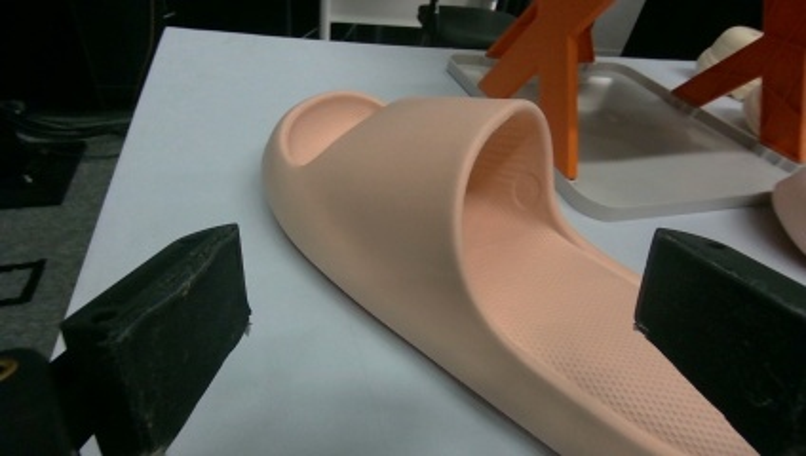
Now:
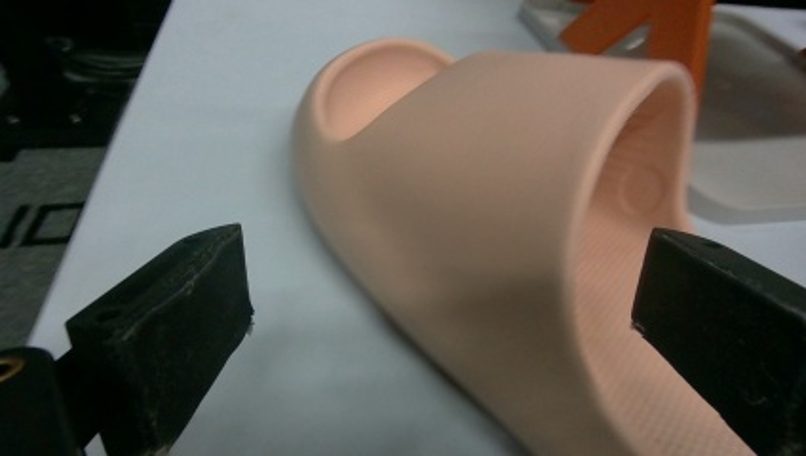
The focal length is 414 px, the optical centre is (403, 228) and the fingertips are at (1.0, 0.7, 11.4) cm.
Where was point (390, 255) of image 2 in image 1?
[347, 247]
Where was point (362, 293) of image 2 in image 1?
[337, 289]
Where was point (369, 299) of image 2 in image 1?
[345, 294]
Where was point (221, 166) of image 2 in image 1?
[203, 195]
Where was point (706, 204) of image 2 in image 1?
[592, 206]
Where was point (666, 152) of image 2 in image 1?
[537, 162]
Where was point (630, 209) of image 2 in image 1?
[521, 206]
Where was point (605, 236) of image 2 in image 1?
[507, 228]
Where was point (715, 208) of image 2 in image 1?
[600, 209]
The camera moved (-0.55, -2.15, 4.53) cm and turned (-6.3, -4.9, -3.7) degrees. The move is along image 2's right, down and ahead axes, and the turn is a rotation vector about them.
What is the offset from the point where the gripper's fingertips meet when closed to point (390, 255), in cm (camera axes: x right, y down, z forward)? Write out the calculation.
Match in image 1: (347, 247)
Lens distortion: small
Without the rotation = (347, 247) rotated by (6.3, 4.9, 3.7) degrees = (383, 199)
Parallax in y = 199 - 255 = -56 px
Pixels from centre = 199 - 228 = -29 px
Depth = (focal length * move down - pixels from centre * move ahead) / parallax = (414 * (-2.15) - (-29) * 4.53) / (-56) = (-890.1 - (-131.37)) / (-56) = -758.73 / (-56) = 13.5 cm
Right of the camera = (x - centre x) * depth / focal length = (390 - 403) * 13.5 / 414 = -0.4 cm
Down from the camera = (y - centre y) * depth / focal length = (255 - 228) * 13.5 / 414 = 0.9 cm
Offset = (right, down, depth) - fingertips = (-0.4, 0.9, 13.5) - (1.0, 0.7, 11.4) = (-1.4, 0.2, 2.1) cm
Between the fingers? no
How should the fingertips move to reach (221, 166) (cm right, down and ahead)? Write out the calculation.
Match in image 1: (203, 195)
Lens distortion: small
Without the rotation = (203, 195) rotated by (6.3, 4.9, 3.7) degrees = (246, 139)
Parallax in y = 139 - 166 = -27 px
Pixels from centre = 139 - 228 = -89 px
Depth = (focal length * move down - pixels from centre * move ahead) / parallax = (414 * (-2.15) - (-89) * 4.53) / (-27) = (-890.1 - (-403.17)) / (-27) = -486.93 / (-27) = 18.0 cm
Right of the camera = (x - centre x) * depth / focal length = (221 - 403) * 18.0 / 414 = -7.9 cm
Down from the camera = (y - centre y) * depth / focal length = (166 - 228) * 18.0 / 414 = -2.7 cm
Offset = (right, down, depth) - fingertips = (-7.9, -2.7, 18.0) - (1.0, 0.7, 11.4) = (-8.9, -3.4, 6.6) cm
Between the fingers? no
